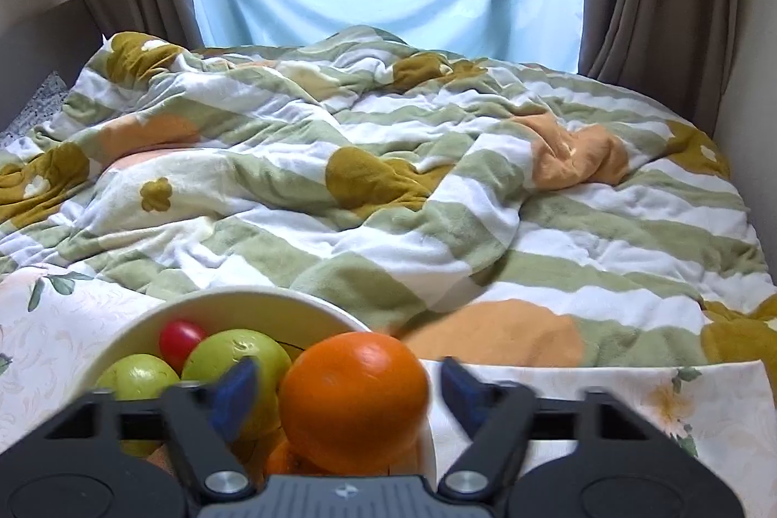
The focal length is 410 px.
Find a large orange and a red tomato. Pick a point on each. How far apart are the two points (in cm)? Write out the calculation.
Large orange: pixel (353, 398), depth ≈ 10.9 cm
Red tomato: pixel (179, 337), depth ≈ 20.6 cm
Gap across the image ≈ 9.1 cm
Depth gap = 20.6 − 10.9 = 9.7 cm
Distance = √(gap across the image² + depth gap²) = √(9.1² + 9.7²) = 13.3 cm
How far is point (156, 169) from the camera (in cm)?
64.5
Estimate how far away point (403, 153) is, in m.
0.666
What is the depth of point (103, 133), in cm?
73.3
